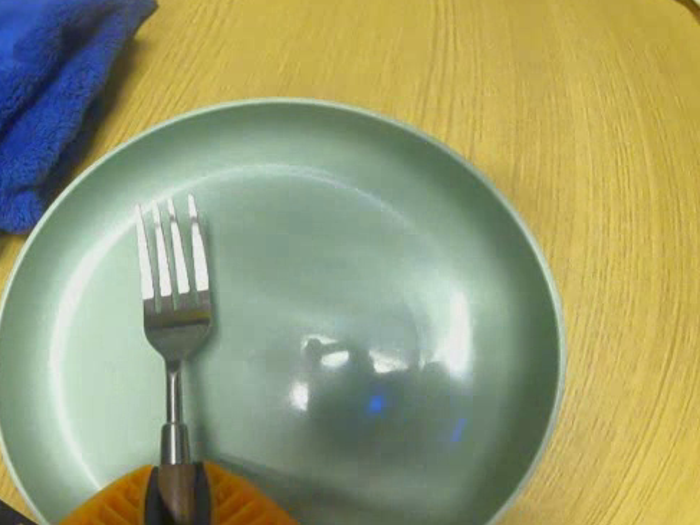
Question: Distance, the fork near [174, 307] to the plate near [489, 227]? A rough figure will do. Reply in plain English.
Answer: That's roughly 12 cm.

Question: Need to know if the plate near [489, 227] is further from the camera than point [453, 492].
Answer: Yep

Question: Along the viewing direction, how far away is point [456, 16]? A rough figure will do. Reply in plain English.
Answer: Point [456, 16] sits about 24 cm away.

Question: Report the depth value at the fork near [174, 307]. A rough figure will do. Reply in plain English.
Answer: Its depth is about 16 cm.

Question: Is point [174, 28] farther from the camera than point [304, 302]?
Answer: Yep

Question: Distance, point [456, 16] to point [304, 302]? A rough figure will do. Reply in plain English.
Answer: roughly 21 cm

